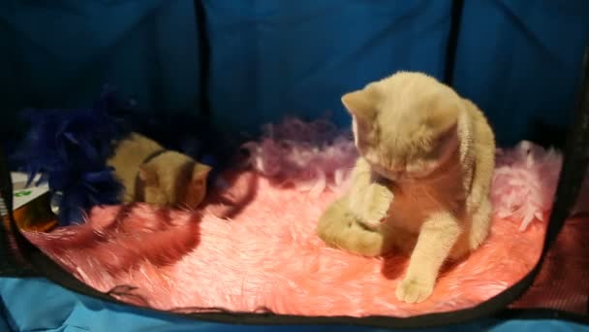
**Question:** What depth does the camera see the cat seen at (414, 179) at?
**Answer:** 0.99 m.

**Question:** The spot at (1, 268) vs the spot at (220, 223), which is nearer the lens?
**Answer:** The spot at (1, 268).

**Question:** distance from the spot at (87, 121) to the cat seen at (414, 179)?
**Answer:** 0.58 m.

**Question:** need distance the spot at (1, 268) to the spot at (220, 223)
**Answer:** 0.35 m.

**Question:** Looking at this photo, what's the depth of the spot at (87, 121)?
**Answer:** 1.33 m.

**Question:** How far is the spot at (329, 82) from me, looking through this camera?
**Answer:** 1.49 m.

